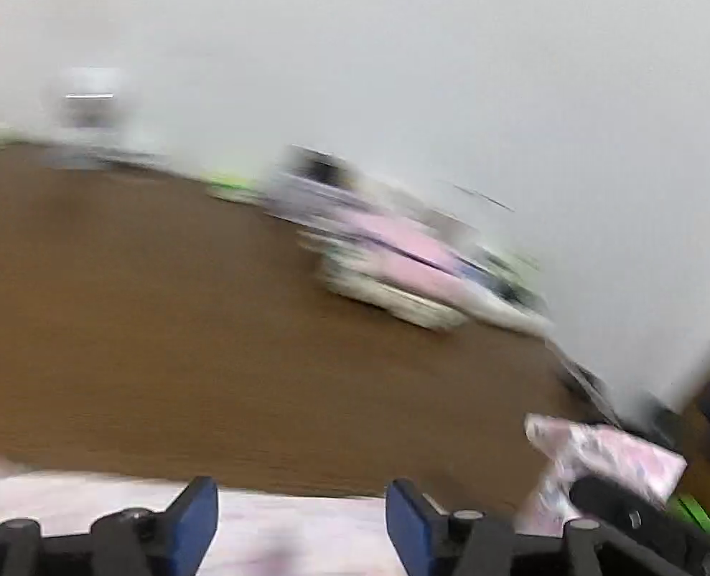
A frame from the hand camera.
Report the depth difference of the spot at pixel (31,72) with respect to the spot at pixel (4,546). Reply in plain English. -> The extra depth of the spot at pixel (31,72) over the spot at pixel (4,546) is 0.536 metres.
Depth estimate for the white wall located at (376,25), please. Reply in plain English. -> From the lens, the white wall located at (376,25) is about 0.701 metres away.
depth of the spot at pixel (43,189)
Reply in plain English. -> The spot at pixel (43,189) lies at roughly 0.498 metres from the camera.
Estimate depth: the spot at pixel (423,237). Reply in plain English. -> The distance from the camera to the spot at pixel (423,237) is 0.634 metres.
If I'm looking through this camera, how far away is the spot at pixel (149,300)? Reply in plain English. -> Looking through the camera, the spot at pixel (149,300) is about 0.401 metres away.
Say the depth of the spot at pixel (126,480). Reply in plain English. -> The spot at pixel (126,480) lies at roughly 0.239 metres from the camera.
